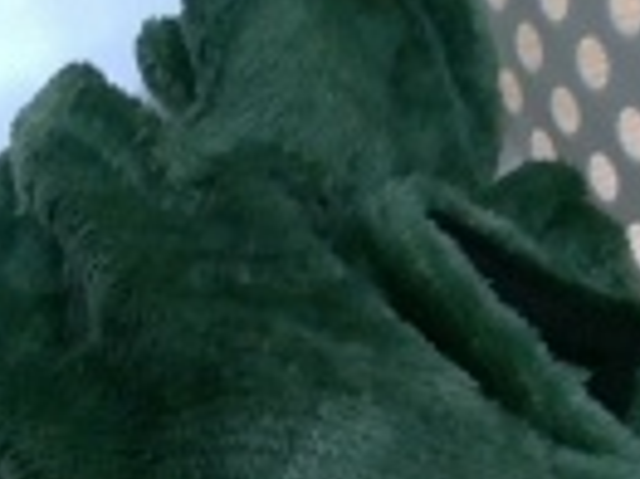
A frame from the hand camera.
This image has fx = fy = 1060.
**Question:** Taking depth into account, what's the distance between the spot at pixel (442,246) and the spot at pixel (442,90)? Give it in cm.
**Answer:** About 8 cm apart.

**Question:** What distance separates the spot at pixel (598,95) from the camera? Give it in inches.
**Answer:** 7 in or so.

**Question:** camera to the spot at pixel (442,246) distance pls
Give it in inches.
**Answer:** It's 5 in away.

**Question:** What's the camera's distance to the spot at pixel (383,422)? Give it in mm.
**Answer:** Depth: 113 mm.

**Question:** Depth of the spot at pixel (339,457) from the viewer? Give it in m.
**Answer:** 0.11 m, roughly.

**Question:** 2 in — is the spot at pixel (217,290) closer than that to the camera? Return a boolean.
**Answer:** False

